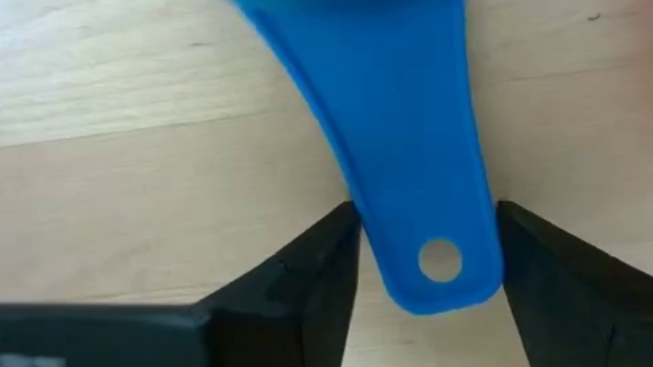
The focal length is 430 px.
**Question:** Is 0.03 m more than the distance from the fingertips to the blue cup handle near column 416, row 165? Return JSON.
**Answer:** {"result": true}

